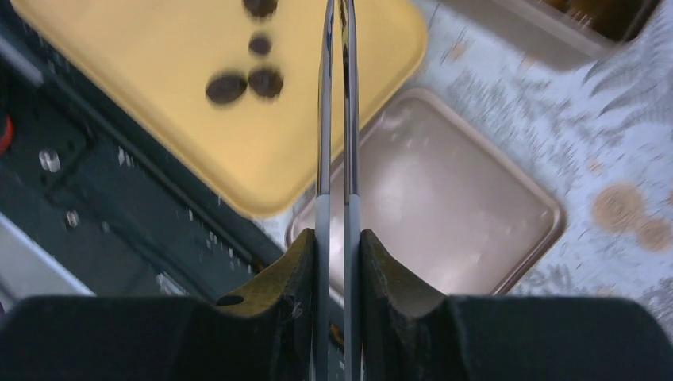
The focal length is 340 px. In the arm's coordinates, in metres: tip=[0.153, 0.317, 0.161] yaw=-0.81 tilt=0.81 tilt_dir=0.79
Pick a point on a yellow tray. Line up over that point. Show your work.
Yellow tray: at (150, 47)
Spot straight below the gripper: (346, 202)
Offset right in the picture ≈ -0.168 m
Offset up in the picture ≈ 0.137 m
Picture right, in the arm's axes = (cos(yaw), sin(yaw)) = (cos(-0.81), sin(-0.81)) = (0.689, -0.724)
Picture up, in the arm's axes = (-sin(yaw), cos(yaw)) = (0.724, 0.689)
Move = offset right · picture right + offset up · picture up = -0.168 · (0.689, -0.724) + 0.137 · (0.724, 0.689) = (-0.017, 0.216) m
Goal = tip + move = (0.153, 0.317) + (-0.017, 0.216) = (0.136, 0.533) m
Length of the move = √((-0.017)² + 0.216²) = 0.217 m
Already lined up (within 0.02 m)? 0.217 ≥ 0.02, so no
